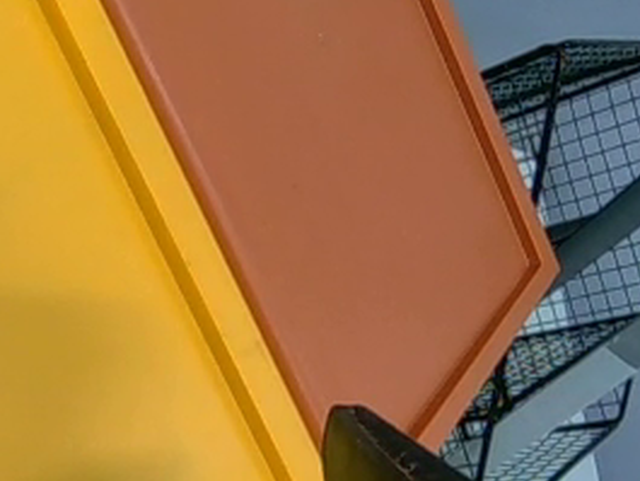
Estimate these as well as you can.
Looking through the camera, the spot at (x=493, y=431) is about 18.8 in away.
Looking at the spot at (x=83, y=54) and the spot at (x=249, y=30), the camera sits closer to the spot at (x=83, y=54).
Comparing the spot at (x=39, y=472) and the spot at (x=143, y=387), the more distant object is the spot at (x=143, y=387).
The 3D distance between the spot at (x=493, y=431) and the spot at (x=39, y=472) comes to 13.9 in.
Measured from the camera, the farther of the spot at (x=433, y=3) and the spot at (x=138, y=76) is the spot at (x=433, y=3).
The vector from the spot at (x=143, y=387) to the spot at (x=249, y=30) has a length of 4.1 in.
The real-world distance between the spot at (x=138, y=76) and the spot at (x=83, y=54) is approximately 0.7 in.
